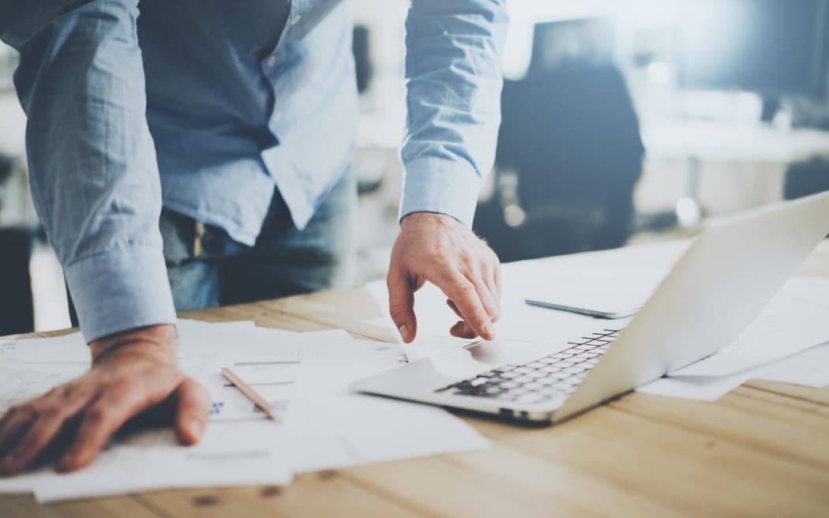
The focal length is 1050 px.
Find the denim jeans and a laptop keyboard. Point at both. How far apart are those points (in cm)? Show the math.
Denim jeans: at (264, 260), depth: about 173.1 cm
Laptop keyboard: at (540, 373), depth: about 104.1 cm
Difference in the image plane: about 38.9 cm
Depth difference = 173.1 - 104.1 = 69.0 cm
Total distance = sqrt(difference in the image plane^2 + depth difference^2) = sqrt(38.9^2 + 69.0^2) = 79.2 cm
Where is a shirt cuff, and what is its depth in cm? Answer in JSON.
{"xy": [120, 290], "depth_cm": 105.8}
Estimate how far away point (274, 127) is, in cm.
162.8
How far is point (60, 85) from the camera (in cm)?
111.1
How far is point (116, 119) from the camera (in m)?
1.10
